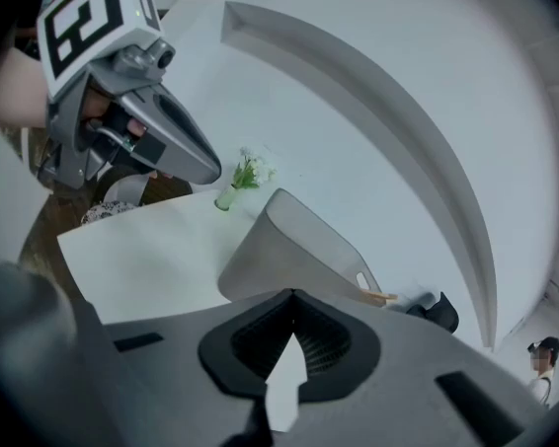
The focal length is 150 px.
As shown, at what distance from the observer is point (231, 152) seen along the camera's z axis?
0.60 meters

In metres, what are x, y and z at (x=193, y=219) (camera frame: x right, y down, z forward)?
(-0.271, -0.011, 0.438)

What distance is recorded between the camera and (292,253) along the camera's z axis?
237 mm

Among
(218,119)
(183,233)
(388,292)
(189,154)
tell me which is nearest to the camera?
(189,154)

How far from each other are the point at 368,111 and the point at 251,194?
602 mm

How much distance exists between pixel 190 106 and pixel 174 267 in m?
0.76

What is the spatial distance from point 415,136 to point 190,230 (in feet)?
2.89

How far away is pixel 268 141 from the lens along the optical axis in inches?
22.07

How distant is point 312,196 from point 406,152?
449 millimetres

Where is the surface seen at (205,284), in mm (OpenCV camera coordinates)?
(-173, 143, 322)

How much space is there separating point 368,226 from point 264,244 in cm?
54.2

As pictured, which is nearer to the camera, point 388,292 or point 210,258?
point 210,258

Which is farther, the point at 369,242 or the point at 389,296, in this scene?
the point at 369,242

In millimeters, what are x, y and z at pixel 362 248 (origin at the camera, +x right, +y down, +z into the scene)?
(388, 119, 630)

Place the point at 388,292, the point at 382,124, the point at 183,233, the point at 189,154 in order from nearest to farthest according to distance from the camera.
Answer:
the point at 189,154
the point at 183,233
the point at 382,124
the point at 388,292

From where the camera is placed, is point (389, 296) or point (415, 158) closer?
point (389, 296)

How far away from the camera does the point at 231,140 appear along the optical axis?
1.927 ft

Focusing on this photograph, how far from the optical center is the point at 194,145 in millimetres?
100

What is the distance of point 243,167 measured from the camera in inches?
19.54

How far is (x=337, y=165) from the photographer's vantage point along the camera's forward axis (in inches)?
21.17

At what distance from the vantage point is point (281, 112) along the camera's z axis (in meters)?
0.51

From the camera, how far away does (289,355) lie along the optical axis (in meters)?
0.30

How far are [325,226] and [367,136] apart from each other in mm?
401
